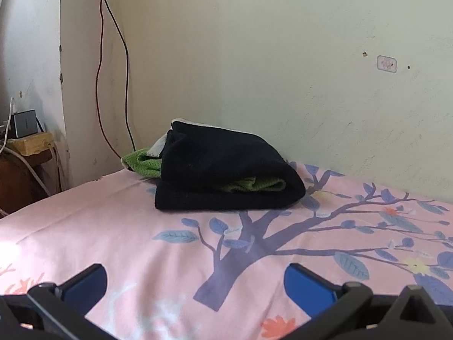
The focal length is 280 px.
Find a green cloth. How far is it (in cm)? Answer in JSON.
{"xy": [146, 166], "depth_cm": 40.7}
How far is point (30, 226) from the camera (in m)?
0.30
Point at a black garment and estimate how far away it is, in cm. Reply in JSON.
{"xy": [201, 158], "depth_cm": 33.4}
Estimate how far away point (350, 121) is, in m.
0.41
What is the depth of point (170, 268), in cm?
23.7
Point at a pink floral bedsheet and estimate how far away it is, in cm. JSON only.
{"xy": [192, 277], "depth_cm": 22.5}
